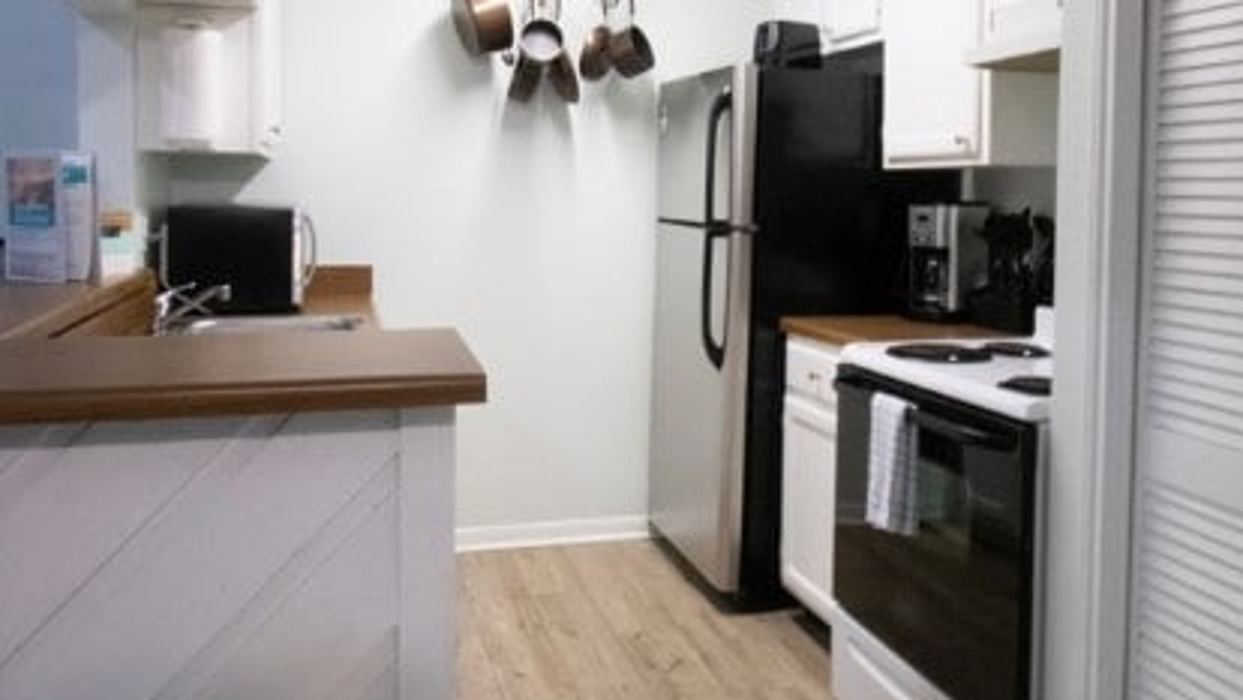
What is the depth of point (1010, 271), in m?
2.945
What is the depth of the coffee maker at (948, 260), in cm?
310.0
